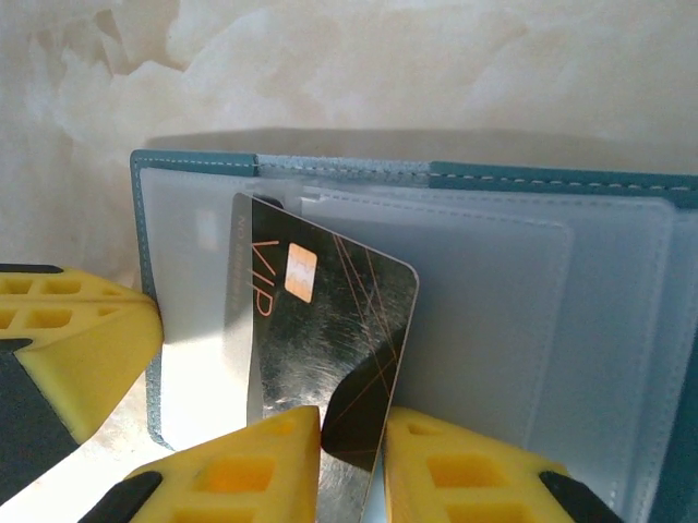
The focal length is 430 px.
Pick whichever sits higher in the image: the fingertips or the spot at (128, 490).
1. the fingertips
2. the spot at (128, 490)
1. the fingertips

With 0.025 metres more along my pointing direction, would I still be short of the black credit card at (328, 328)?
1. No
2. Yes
1. No

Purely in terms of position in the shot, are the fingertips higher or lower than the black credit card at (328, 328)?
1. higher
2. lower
2. lower

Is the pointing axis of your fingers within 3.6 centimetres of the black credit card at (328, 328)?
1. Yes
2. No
1. Yes

